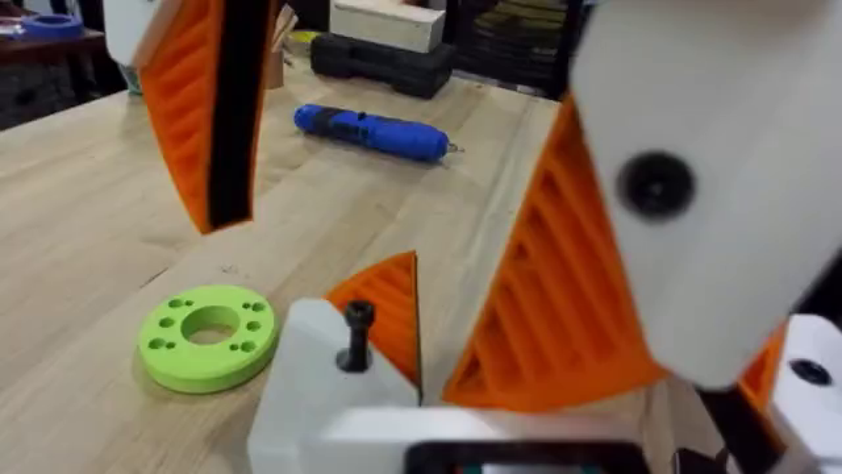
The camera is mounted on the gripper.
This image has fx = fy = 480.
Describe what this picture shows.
A wooden tabletop holds a bright green disc with holes and a blue handheld tool, seen past white and orange gripper fingers, with a black case and other items in the background.

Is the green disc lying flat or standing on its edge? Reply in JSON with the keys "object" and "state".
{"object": "green disc", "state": "lying flat"}

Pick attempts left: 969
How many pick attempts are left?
There are 969 pick attempts left.

To grasp the blue screwdriver located at (x=369, y=132), what opening width is needed? Round it. Use a full sentence.
The estimated width of the blue screwdriver located at (x=369, y=132) is 5 cm.

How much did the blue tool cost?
I can't tell the price of the blue tool from a photo.

The blue screwdriver located at (x=369, y=132) — real length? Round it. Use a full sentence.
Measured along its longest side, the blue screwdriver located at (x=369, y=132) is about 22 cm.

